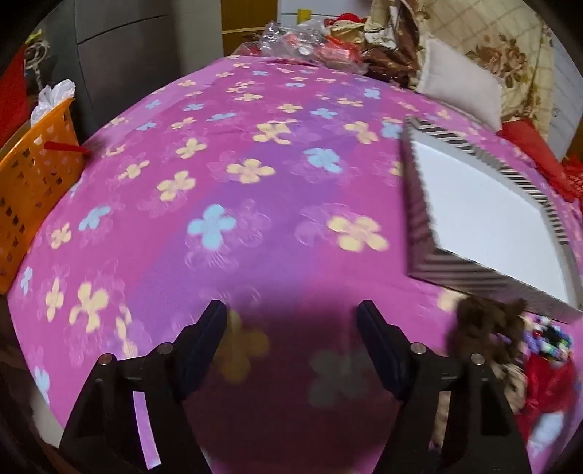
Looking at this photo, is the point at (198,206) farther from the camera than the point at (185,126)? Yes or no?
no
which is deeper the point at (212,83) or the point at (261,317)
point at (212,83)
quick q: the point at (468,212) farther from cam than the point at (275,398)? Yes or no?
yes
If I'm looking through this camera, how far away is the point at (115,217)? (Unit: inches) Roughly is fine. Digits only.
6
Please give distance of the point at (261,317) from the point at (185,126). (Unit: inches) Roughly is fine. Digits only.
11
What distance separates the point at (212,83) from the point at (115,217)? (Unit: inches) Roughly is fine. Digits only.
16
